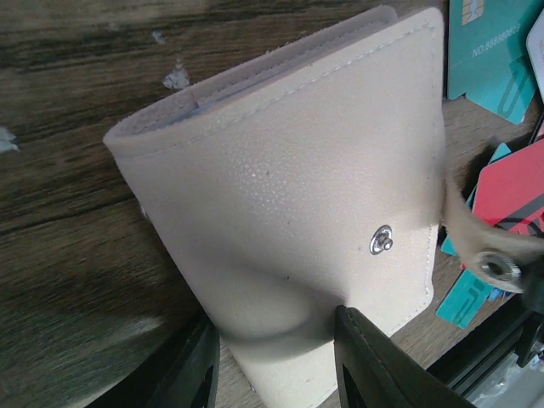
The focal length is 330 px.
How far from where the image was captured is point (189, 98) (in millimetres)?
67

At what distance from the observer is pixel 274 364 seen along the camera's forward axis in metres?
0.10

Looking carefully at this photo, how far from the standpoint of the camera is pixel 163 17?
6.1cm

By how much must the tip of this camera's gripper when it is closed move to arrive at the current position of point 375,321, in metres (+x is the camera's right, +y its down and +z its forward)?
(0.035, 0.006, 0.023)

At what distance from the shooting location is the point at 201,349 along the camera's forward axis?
75mm

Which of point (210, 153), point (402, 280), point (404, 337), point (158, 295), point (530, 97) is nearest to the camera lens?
point (210, 153)

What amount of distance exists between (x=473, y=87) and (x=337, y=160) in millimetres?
81

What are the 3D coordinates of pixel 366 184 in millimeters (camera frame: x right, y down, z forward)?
(23, -6, 85)

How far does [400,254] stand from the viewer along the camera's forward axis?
4.27 inches

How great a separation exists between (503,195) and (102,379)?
18.0cm

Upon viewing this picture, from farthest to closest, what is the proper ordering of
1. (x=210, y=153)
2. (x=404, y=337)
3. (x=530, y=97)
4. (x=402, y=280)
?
(x=404, y=337)
(x=530, y=97)
(x=402, y=280)
(x=210, y=153)

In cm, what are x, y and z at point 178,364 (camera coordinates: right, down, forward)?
(-1.8, 3.0, 6.2)

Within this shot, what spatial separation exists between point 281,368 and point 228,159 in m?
0.07

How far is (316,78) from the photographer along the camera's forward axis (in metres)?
0.07

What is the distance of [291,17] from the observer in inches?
2.94

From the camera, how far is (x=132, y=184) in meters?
0.06

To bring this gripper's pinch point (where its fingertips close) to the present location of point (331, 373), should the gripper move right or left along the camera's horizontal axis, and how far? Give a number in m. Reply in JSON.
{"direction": "right", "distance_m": 0.019}

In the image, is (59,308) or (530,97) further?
(530,97)

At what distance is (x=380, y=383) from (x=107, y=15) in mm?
80

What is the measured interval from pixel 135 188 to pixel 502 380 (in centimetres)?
39.7

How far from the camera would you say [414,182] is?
9.6 cm

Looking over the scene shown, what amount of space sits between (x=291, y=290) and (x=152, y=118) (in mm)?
53

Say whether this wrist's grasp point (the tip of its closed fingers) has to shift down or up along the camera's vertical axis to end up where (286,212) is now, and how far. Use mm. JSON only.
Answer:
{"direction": "up", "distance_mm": 33}

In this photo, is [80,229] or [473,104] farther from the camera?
[473,104]

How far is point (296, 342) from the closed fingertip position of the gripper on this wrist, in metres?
0.008

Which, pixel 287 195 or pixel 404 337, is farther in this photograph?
pixel 404 337

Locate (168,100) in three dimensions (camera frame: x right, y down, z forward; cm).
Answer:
(-2.1, -2.1, 6.6)
